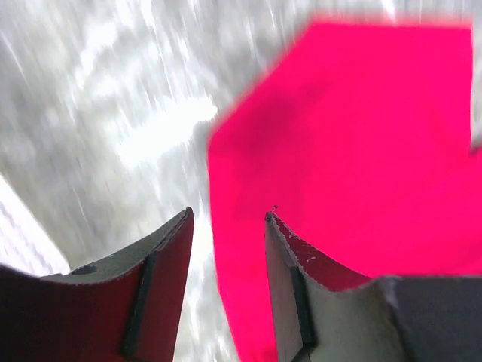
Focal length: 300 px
end effector to the red cloth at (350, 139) axial: 80 mm
